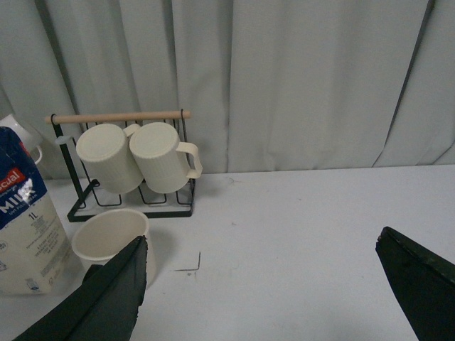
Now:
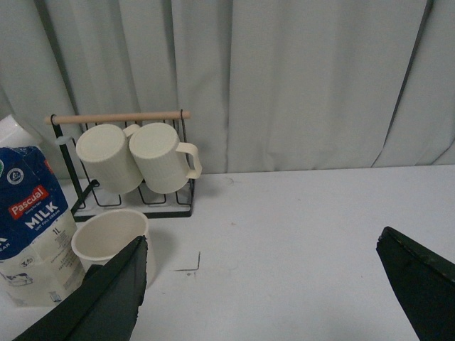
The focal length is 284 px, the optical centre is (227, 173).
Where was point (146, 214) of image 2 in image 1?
[146, 213]
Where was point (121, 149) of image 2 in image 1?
[122, 149]
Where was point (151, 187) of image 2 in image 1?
[151, 187]
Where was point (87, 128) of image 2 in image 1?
[88, 127]
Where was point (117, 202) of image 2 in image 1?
[117, 202]
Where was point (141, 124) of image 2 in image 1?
[141, 124]
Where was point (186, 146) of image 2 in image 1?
[186, 146]
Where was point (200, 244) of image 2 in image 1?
[201, 244]
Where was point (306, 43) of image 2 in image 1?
[307, 43]
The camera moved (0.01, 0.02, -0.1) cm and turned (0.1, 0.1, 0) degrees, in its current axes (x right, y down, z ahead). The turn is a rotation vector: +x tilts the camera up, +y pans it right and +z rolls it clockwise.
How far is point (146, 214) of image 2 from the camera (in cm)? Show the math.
Same point in image 1: (146, 213)
Lens distortion: small
With the camera's turn undone = (146, 213) rotated by (-0.1, -0.1, 0) degrees = (145, 214)
Shift in x = 145 - 146 = -1 px, too small to triangulate
Depth by eye ≈ 51.4 cm
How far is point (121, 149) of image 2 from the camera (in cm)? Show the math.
Same point in image 1: (122, 149)
Lens distortion: small
With the camera's turn undone = (122, 149) rotated by (-0.1, -0.1, 0) degrees = (121, 149)
Shift in x = 121 - 121 = 0 px, too small to triangulate
Depth by eye ≈ 42.1 cm
